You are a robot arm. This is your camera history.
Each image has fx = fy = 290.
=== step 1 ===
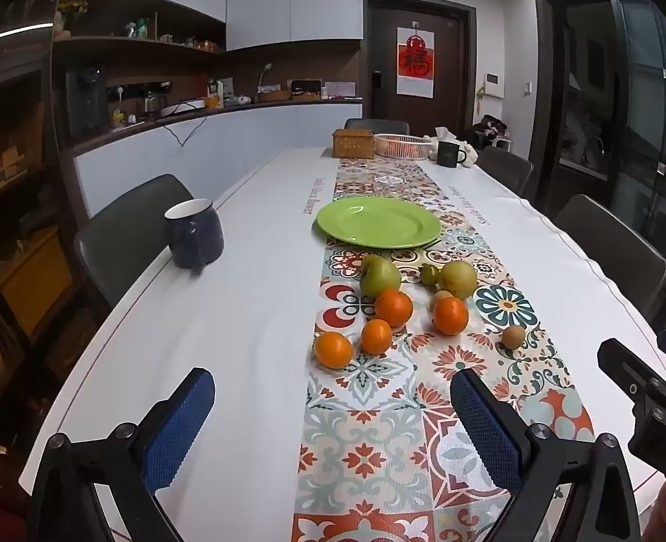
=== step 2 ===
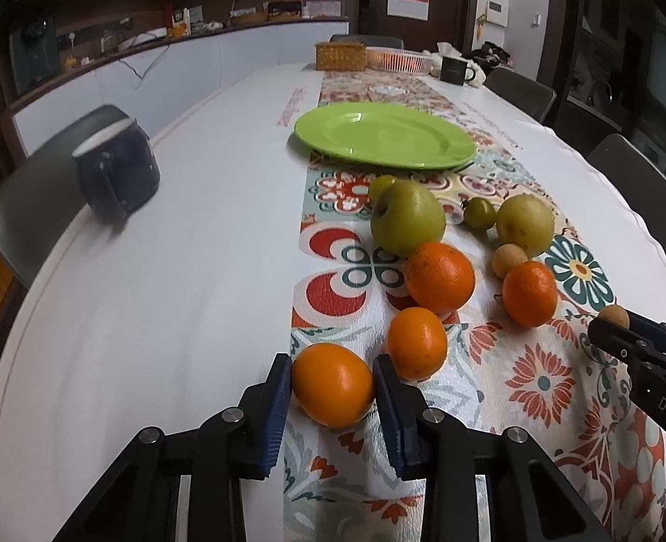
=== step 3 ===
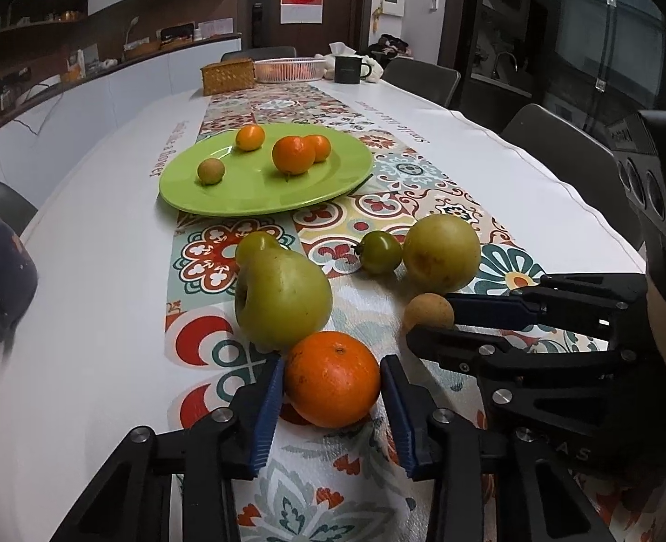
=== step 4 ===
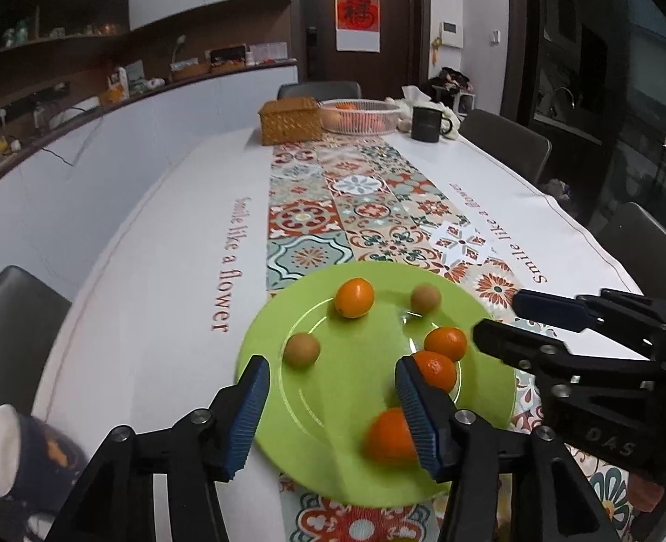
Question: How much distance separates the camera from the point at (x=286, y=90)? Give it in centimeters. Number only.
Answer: 103.2

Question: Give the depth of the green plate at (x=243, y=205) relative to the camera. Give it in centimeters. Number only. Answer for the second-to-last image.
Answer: 20.7

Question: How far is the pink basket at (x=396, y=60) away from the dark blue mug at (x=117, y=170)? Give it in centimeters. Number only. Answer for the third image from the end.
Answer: 90.7

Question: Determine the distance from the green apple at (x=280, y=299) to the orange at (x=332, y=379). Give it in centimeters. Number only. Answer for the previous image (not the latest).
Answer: 3.8

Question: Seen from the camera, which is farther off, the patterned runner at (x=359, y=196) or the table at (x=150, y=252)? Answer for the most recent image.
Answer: patterned runner

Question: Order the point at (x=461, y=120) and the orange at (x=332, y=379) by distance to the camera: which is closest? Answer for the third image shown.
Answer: orange at (x=332, y=379)

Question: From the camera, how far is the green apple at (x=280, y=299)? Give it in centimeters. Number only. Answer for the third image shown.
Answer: 11.6

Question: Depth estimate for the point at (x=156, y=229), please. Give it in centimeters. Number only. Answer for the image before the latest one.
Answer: 21.4

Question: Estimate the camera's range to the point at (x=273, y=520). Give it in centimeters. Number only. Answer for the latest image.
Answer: 12.8

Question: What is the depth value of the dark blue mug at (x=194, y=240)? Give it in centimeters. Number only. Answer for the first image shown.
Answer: 35.0

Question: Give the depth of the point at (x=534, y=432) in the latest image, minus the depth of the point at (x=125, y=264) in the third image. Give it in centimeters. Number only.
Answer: -12.1

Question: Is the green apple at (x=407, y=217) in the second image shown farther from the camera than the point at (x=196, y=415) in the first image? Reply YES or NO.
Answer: YES

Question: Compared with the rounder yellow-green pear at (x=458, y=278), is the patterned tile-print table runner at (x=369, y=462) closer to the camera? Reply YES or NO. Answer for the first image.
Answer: YES

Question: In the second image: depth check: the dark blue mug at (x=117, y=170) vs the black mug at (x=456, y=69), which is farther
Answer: black mug

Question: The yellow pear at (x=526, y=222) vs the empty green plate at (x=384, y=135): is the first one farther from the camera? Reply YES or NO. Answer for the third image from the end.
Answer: NO

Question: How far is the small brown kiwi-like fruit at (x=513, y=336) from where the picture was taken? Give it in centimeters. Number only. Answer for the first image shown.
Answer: 25.2

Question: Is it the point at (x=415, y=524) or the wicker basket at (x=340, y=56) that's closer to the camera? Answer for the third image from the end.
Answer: point at (x=415, y=524)

